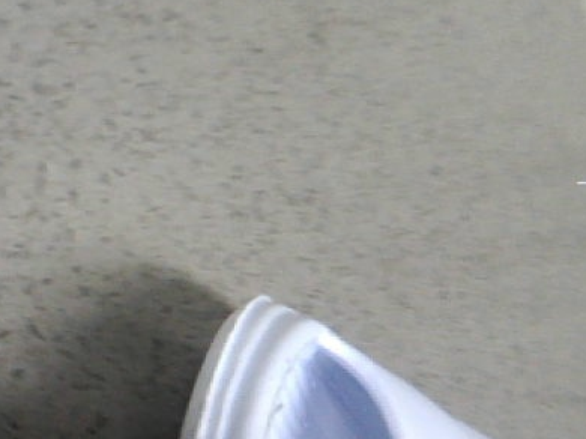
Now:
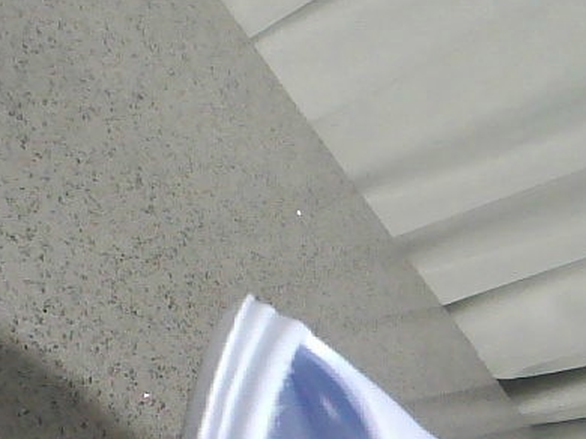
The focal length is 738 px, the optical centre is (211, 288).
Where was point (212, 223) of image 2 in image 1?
[499, 192]
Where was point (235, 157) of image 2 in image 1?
[532, 107]
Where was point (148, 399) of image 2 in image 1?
hidden
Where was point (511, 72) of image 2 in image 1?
out of view
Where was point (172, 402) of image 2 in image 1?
hidden
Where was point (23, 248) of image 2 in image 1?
[307, 216]
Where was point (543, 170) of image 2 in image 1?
out of view
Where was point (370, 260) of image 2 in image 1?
out of view
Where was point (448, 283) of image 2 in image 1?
out of view
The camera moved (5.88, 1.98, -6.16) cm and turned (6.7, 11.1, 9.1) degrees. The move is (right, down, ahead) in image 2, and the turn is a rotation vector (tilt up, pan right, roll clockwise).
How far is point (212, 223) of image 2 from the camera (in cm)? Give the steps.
Match in image 1: (499, 192)
Lens distortion: small
Without the rotation = (499, 192) rotated by (-6.7, -11.1, -9.1) degrees = (332, 251)
Parallax in x = 332 - 212 = 120 px
Pixels from centre = 332 - 211 = 121 px
Depth = (focal length * move right - pixels from centre * move ahead) / parallax = (738 * 5.88 - 121 * (-6.16)) / 120 = (4339.44 - (-745.36)) / 120 = 5084.8 / 120 = 42.4 cm
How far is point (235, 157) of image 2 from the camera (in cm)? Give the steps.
Match in image 1: (532, 107)
Lens distortion: small
Without the rotation = (532, 107) rotated by (-6.7, -11.1, -9.1) degrees = (346, 170)
Parallax in x = 346 - 235 = 111 px
Pixels from centre = 346 - 211 = 135 px
Depth = (focal length * move right - pixels from centre * move ahead) / parallax = (738 * 5.88 - 135 * (-6.16)) / 111 = (4339.44 - (-831.6)) / 111 = 5171.04 / 111 = 46.6 cm
